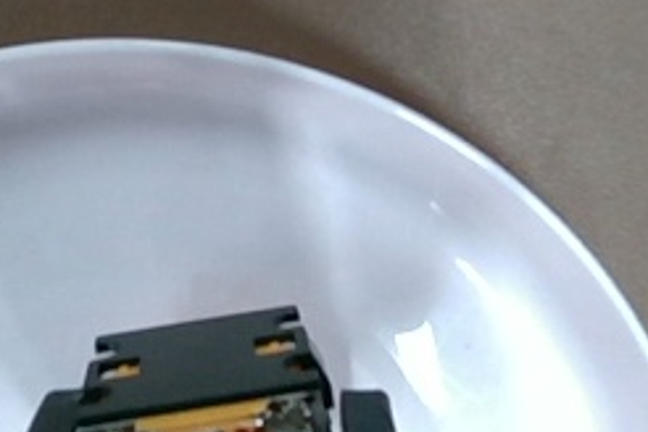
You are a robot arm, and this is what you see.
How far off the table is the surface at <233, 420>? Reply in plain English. It's 3.9 centimeters up.
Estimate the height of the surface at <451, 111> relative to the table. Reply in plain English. Its height is 0.0 centimeters.
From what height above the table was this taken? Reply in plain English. The camera is at 16.6 centimeters.
